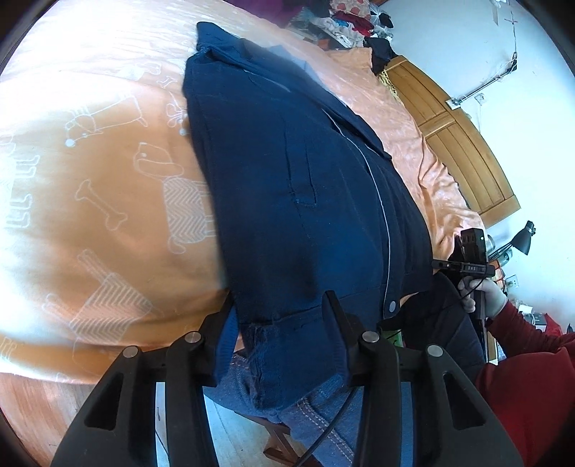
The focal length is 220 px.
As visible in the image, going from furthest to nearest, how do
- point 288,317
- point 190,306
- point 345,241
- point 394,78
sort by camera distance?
point 394,78, point 345,241, point 288,317, point 190,306

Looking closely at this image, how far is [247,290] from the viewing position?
4.27 inches

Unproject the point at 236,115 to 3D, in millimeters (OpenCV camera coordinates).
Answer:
(-38, -96, 148)

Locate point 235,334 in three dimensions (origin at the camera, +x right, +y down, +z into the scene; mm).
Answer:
(-24, 44, 95)

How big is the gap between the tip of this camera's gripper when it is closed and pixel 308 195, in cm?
7.3

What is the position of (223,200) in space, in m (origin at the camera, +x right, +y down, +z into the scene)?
(-0.033, -0.021, 0.113)

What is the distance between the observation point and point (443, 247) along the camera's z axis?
0.514m

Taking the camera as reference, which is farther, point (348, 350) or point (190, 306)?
point (190, 306)

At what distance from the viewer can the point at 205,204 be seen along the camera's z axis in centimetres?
10.9

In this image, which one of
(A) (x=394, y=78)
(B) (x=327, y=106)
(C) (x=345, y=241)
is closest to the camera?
(C) (x=345, y=241)

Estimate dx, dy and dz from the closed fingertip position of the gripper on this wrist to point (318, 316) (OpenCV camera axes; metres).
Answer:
(0.020, 0.013, 0.002)

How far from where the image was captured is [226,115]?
14.2cm

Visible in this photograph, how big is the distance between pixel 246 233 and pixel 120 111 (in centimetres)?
11.2

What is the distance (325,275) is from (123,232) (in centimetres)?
12.0

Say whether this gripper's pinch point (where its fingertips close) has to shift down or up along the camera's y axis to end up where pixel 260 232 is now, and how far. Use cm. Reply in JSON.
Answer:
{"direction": "up", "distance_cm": 3.9}

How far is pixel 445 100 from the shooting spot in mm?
1001

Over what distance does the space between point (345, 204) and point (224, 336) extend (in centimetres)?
14.6

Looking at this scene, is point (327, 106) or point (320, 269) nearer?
point (320, 269)

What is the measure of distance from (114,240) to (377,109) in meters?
1.103

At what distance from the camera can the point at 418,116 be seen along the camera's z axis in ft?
3.760

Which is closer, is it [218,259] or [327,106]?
[218,259]

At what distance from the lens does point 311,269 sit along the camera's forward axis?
0.135 meters

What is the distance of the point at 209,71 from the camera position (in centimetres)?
17.7

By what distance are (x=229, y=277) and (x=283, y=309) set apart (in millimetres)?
35

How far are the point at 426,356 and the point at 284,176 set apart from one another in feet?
0.434

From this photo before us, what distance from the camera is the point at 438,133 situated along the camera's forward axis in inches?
41.91

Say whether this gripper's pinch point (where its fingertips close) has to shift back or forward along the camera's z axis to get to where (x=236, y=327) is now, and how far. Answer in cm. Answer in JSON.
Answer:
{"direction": "back", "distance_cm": 3.1}
